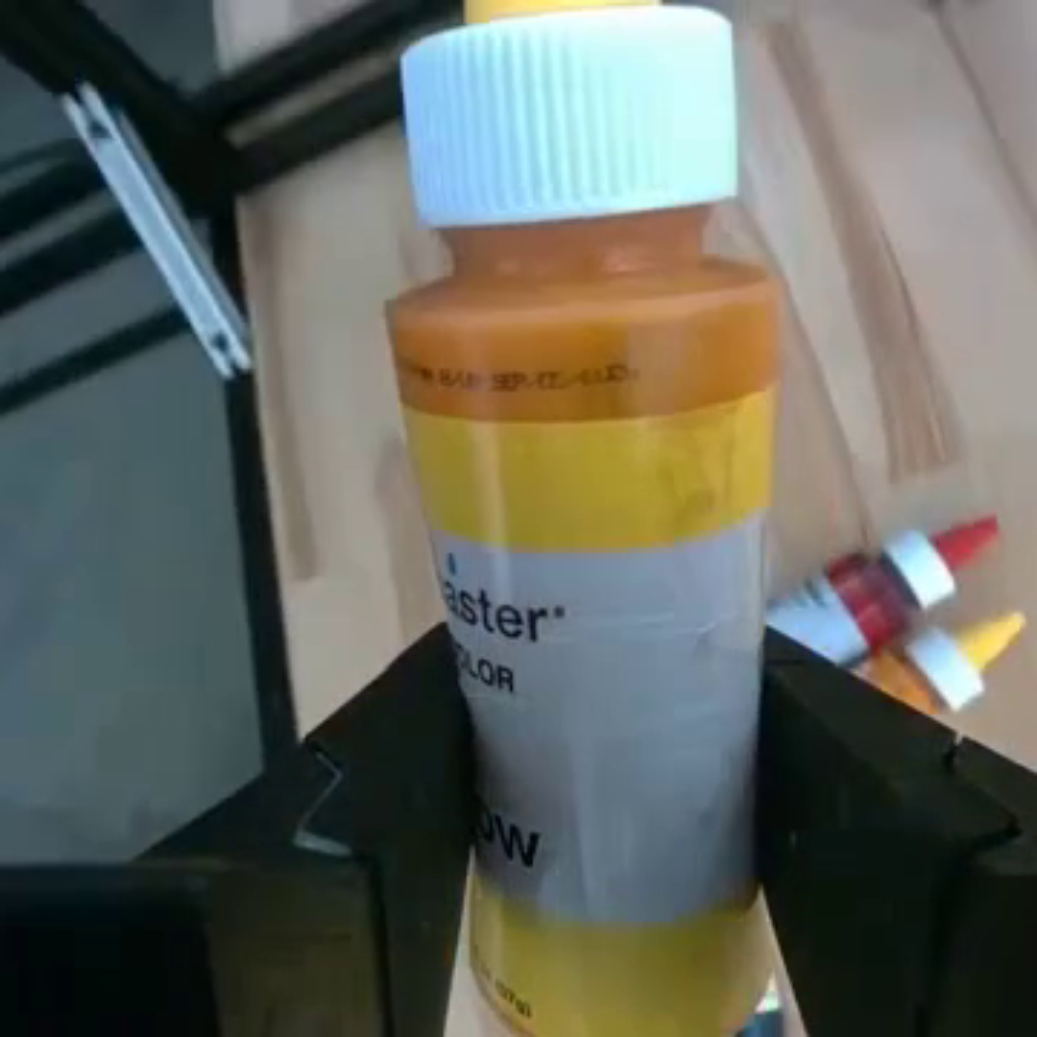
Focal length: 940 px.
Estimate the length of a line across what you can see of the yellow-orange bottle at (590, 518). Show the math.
Real span ≈ 2.9 cm
Endpoints: (427, 518), (761, 518)
Apparent span = 761 - 427 = 334 px
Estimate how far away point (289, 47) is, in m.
0.531
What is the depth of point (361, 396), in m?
0.476
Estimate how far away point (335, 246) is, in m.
0.508
